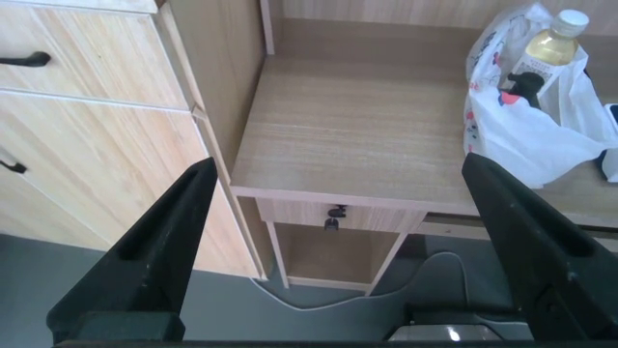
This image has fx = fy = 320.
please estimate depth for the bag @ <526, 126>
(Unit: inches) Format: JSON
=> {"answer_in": 16.5}
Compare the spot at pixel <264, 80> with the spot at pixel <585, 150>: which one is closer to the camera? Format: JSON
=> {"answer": "spot at pixel <585, 150>"}
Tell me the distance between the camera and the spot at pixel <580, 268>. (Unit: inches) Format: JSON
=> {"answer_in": 3.0}
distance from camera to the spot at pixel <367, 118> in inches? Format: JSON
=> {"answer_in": 22.5}
